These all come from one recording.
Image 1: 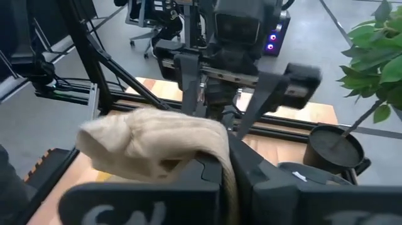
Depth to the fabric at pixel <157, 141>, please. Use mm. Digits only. 99
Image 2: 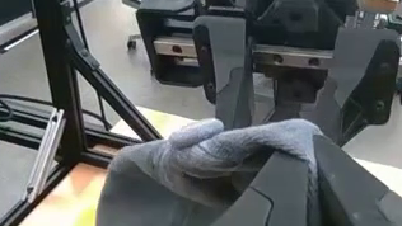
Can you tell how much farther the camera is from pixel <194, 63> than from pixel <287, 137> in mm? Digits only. 171
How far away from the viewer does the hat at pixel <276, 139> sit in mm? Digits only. 104
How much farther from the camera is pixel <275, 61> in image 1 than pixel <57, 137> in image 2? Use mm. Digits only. 1786
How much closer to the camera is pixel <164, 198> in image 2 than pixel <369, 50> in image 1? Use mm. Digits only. 144
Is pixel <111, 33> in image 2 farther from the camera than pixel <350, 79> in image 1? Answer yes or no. Yes
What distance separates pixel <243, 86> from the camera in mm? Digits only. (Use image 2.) 216
